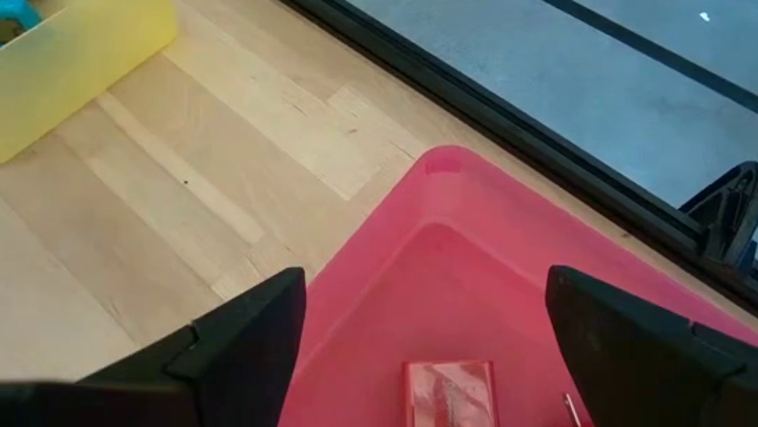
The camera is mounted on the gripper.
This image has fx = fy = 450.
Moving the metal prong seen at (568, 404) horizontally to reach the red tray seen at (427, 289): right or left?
left
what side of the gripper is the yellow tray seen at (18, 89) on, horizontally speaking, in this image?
left
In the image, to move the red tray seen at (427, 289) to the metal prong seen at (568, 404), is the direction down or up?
down
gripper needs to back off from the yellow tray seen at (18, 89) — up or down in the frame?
down
